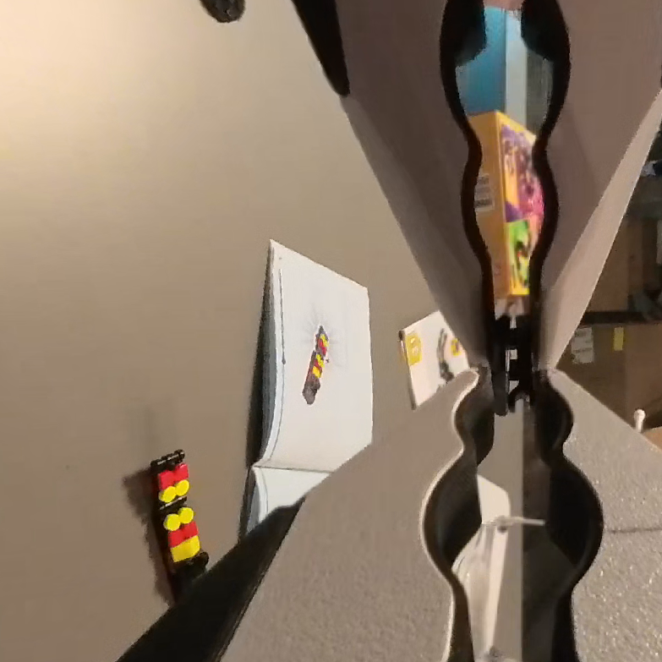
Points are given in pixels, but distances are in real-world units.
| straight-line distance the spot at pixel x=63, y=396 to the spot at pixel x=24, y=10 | 15.1 centimeters |
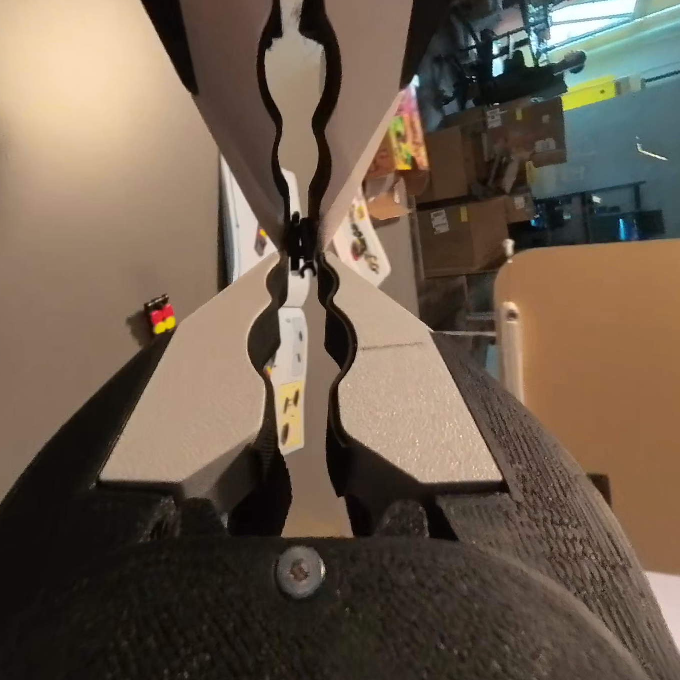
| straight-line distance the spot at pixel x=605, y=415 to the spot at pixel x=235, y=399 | 50.3 centimeters |
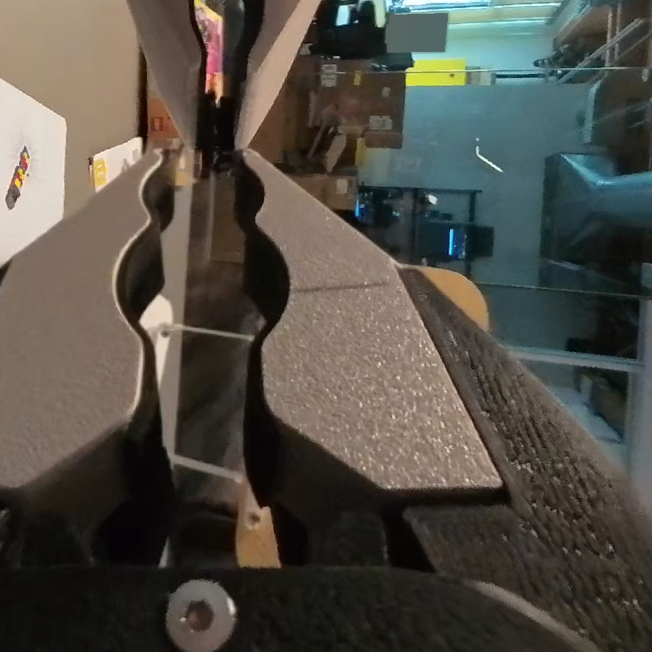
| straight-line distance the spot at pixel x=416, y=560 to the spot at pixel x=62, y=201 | 46.3 centimeters |
